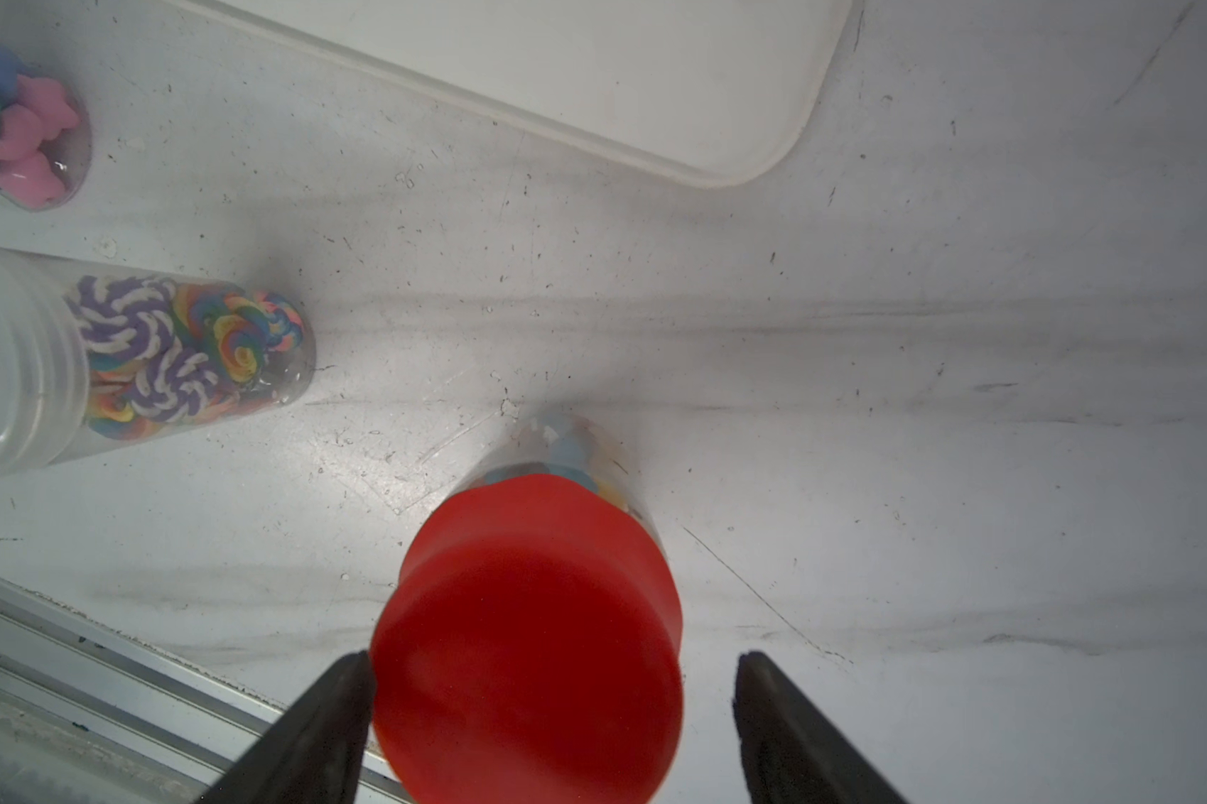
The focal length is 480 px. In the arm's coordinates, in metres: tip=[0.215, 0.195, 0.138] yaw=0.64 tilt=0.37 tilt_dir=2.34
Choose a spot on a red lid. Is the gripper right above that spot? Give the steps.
Red lid: at (528, 645)
Where the gripper would land: (556, 678)
Error right in the picture: about -0.004 m
Error up in the picture: about 0.014 m
Picture right, in the arm's axes = (cos(yaw), sin(yaw)) = (cos(0.64), sin(0.64)) = (0.802, 0.597)
Picture up, in the arm's axes = (-sin(yaw), cos(yaw)) = (-0.597, 0.802)
Move = error right * picture right + error up * picture up = -0.004 * (0.802, 0.597) + 0.014 * (-0.597, 0.802) = (-0.012, 0.009) m
Target = tip + move = (0.215, 0.195) + (-0.012, 0.009) = (0.203, 0.204) m
Distance to move = sqrt((-0.012)^2 + 0.009^2) = 0.015 m
Lined up (within 0.02 m)? 0.015 < 0.02, so yes
